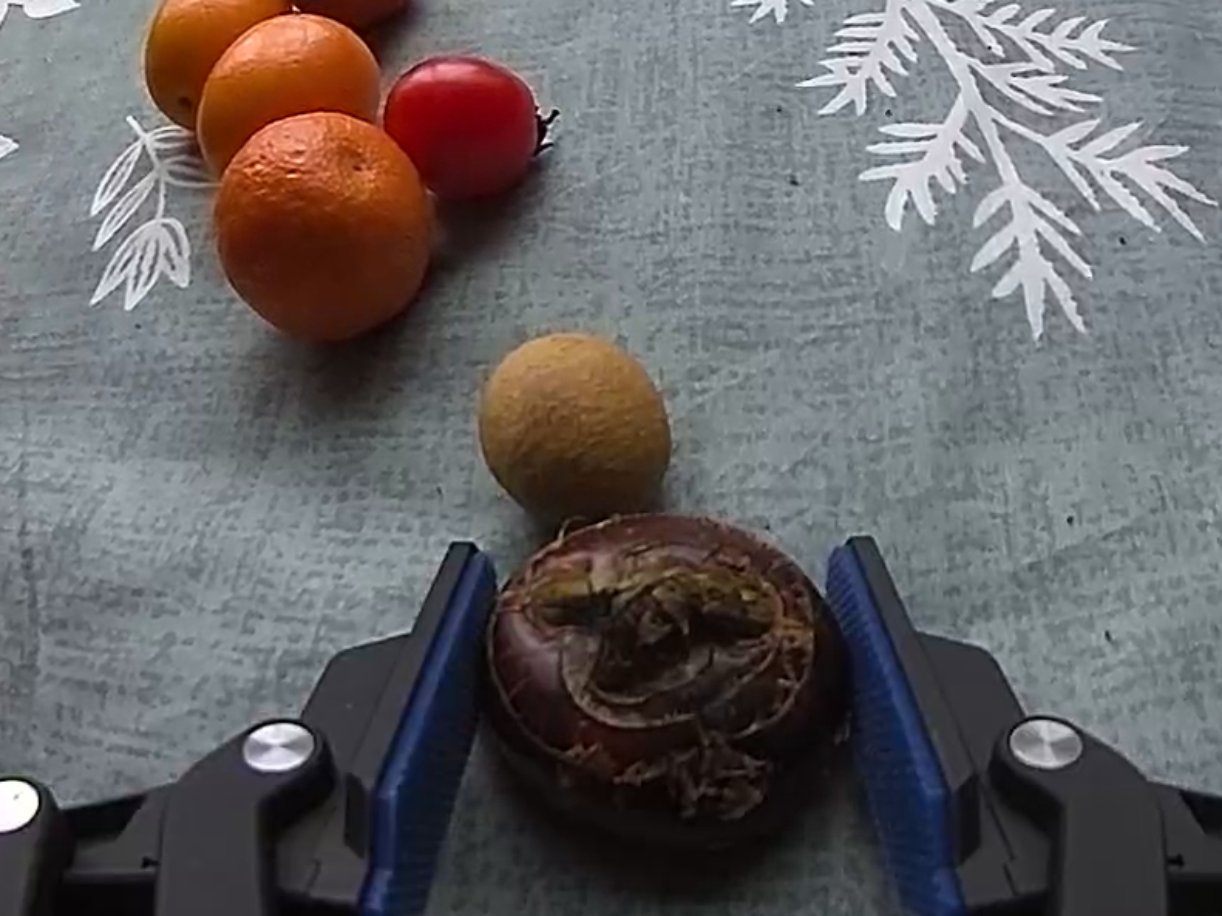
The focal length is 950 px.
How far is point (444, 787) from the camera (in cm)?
8.8
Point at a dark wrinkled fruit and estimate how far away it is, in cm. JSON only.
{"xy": [666, 686], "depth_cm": 9.5}
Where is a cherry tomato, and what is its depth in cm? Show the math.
Location: (468, 121)
Endpoints: (422, 61), (513, 185)
Size in pixels = √((513 - 422)² + (185 - 61)²) = 154 px
Real size ≈ 2.9 cm
Distance from the camera = focal length · real size / size in pixels = 950 · 2.9 / 154 = 17.9 cm
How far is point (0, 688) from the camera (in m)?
0.12
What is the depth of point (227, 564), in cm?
13.5
